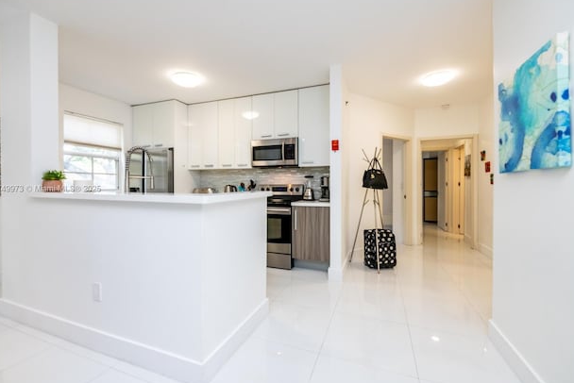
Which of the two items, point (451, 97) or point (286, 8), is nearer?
point (286, 8)

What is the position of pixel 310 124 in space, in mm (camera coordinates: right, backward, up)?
(330, -3637, 976)

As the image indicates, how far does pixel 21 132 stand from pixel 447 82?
4643 mm

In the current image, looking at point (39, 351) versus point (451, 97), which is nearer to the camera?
point (39, 351)

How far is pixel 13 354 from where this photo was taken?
161cm

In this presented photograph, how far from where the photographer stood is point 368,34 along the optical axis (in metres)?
2.35

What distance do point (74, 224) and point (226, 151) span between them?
8.60ft

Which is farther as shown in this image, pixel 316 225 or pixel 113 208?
pixel 316 225

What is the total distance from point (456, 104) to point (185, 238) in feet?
16.2

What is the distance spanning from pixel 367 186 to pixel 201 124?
114 inches

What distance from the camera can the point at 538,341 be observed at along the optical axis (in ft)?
4.38

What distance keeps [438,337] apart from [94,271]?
95.9 inches

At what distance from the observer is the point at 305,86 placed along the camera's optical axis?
362 cm

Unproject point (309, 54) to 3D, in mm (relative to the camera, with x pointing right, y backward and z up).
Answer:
(236, -2707, 1481)

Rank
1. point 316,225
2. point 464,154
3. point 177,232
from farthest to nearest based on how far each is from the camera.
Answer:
point 464,154, point 316,225, point 177,232

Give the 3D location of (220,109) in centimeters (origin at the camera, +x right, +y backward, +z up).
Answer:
(-111, -416, 136)

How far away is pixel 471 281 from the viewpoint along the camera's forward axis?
116 inches

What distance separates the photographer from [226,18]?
2.09 meters

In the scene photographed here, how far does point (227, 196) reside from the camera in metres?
1.49

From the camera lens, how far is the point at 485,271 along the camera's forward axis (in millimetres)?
3310

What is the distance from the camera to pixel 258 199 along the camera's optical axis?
6.62 ft

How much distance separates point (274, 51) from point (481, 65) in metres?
2.43

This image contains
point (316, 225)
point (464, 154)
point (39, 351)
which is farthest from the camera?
point (464, 154)
